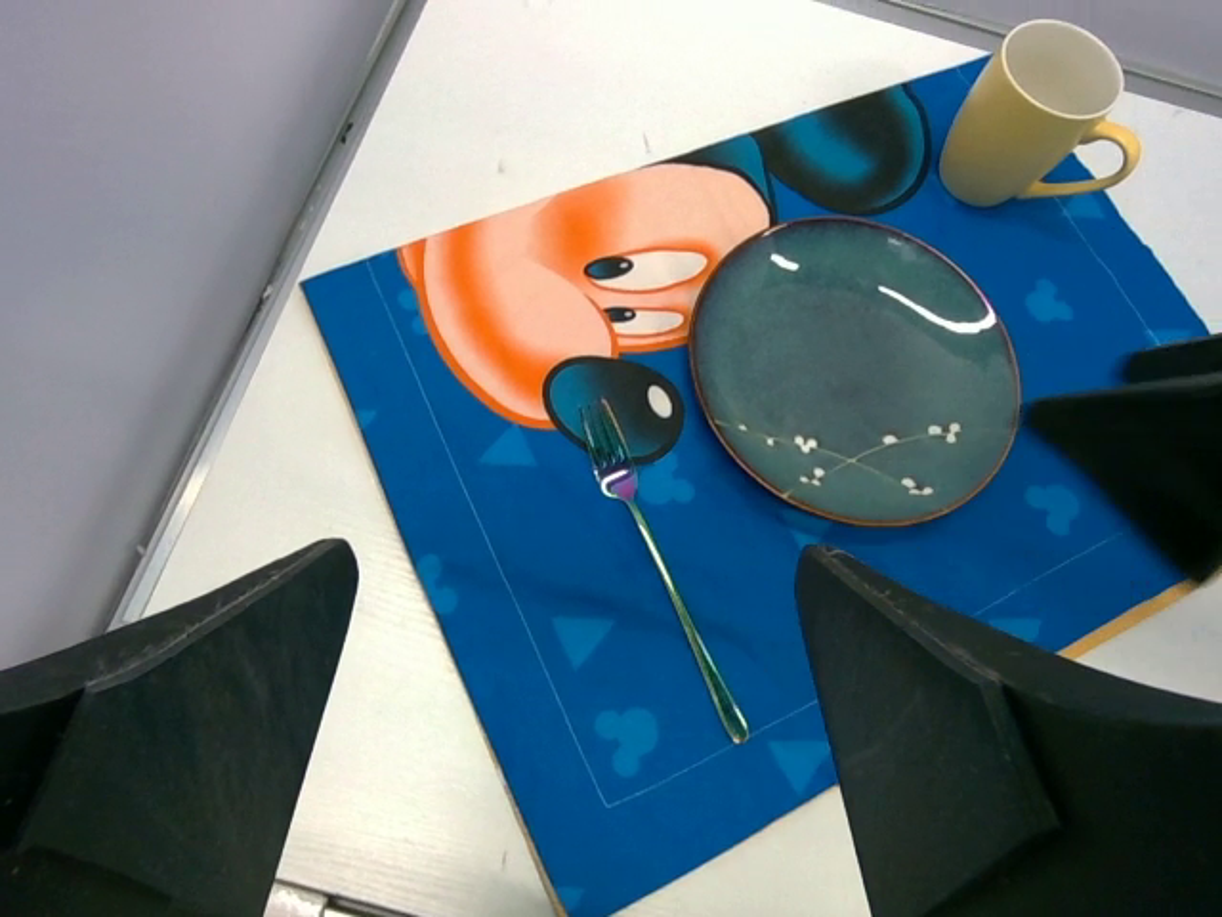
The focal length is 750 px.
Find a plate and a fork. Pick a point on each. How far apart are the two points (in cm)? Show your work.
Plate: pixel (854, 371), depth ≈ 48.3 cm
Fork: pixel (604, 438), depth ≈ 45.8 cm
Difference in the image plane ≈ 16.8 cm
Depth difference = 48.3 − 45.8 = 2.5 cm
Distance = √(difference in the image plane² + depth difference²) = √(16.8² + 2.5²) = 17.0 cm
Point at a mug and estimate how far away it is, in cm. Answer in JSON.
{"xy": [1041, 100], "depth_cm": 49.5}
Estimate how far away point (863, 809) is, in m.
0.11
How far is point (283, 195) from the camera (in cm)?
51.2
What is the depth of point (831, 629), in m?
0.13
